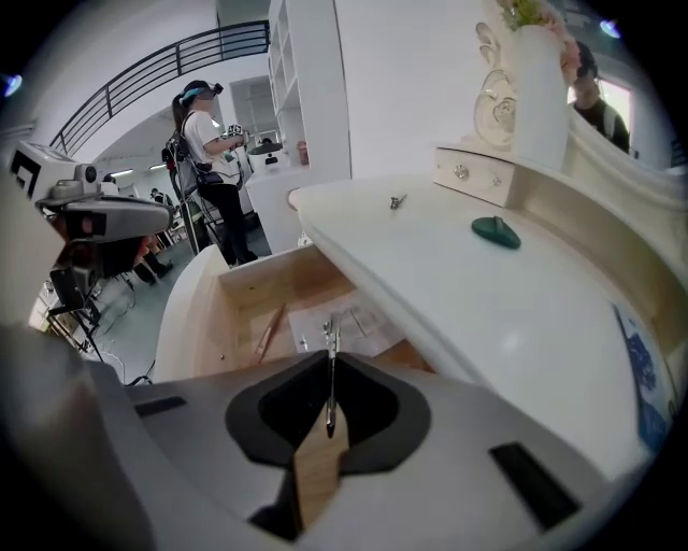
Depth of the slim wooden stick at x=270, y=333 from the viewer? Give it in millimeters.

~222 millimeters

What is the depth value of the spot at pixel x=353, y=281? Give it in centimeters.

~12 centimeters

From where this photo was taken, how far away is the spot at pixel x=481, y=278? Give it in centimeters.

~9 centimeters

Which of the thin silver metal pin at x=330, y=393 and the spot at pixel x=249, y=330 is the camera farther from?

The spot at pixel x=249, y=330

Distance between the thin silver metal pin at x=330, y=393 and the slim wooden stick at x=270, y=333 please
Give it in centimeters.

~16 centimeters

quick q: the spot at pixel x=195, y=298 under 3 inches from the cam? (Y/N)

N

